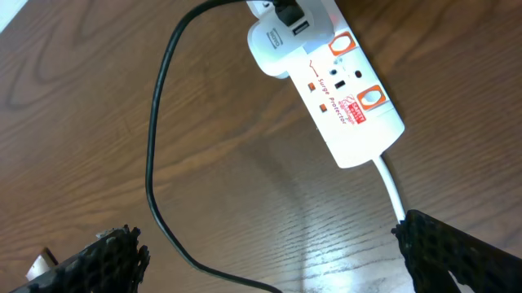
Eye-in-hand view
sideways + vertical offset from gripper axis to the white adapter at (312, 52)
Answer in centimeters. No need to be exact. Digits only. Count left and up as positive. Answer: [-4, 5]
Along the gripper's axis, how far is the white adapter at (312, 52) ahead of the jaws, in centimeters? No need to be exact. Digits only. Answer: 15
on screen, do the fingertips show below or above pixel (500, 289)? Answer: above
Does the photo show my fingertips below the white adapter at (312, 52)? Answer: yes
